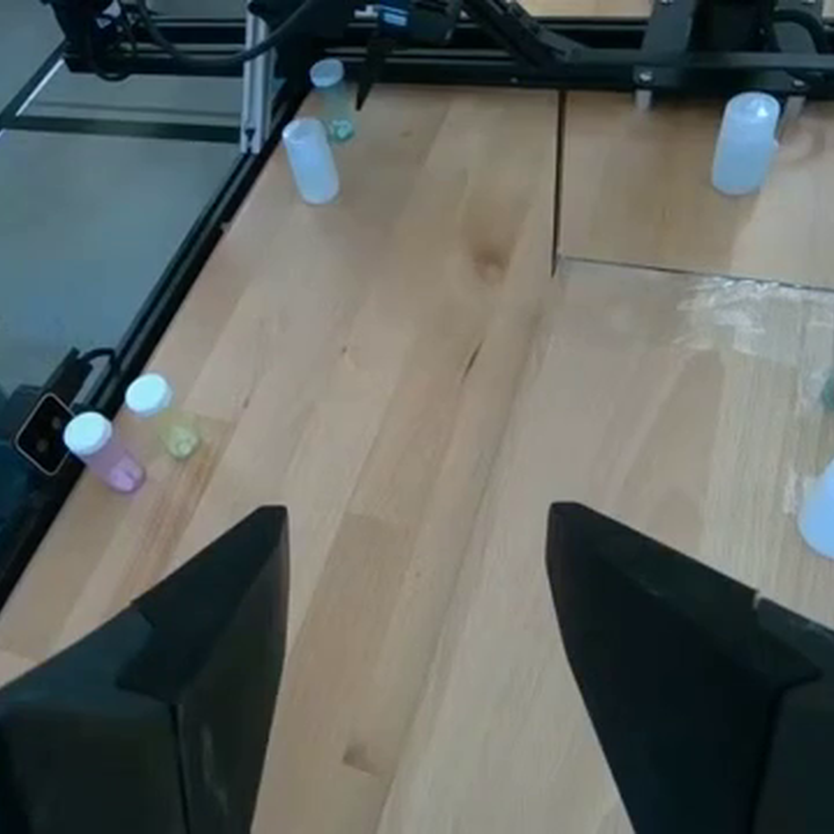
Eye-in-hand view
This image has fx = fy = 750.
The approach depth from the fingertips to the bottle at pixel (91, 441) is about 311 mm.
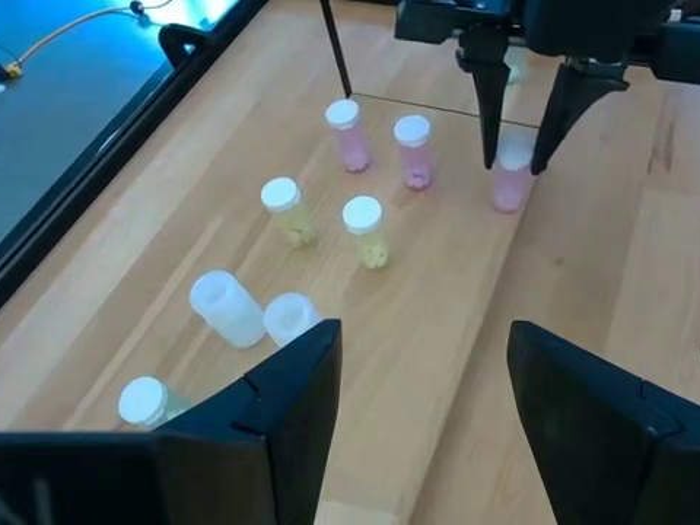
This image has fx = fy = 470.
The approach depth from the fingertips to the small pale whitish plastic bottle at pixel (223, 304) is about 178 mm.
